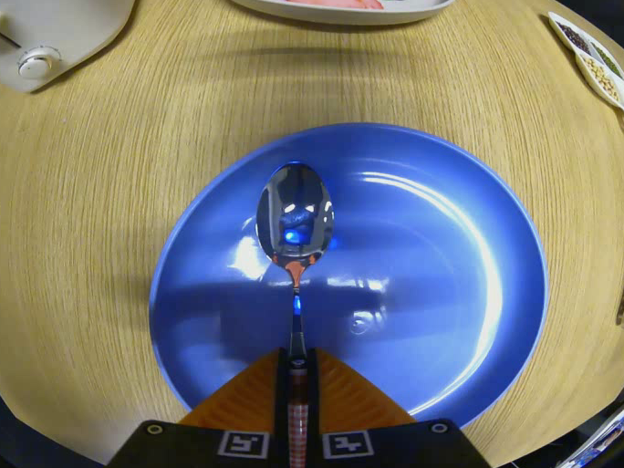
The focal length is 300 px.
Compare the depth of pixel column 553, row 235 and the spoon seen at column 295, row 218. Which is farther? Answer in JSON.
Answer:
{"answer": "pixel column 553, row 235"}
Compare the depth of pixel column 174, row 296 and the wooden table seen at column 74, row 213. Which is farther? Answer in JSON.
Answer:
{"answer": "wooden table seen at column 74, row 213"}
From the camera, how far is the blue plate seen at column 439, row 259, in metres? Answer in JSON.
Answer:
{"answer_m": 0.146}
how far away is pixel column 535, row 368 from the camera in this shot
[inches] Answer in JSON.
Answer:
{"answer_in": 6.2}
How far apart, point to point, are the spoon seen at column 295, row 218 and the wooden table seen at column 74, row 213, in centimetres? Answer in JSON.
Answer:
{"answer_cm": 15.0}
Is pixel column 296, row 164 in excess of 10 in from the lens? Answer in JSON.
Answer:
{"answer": false}
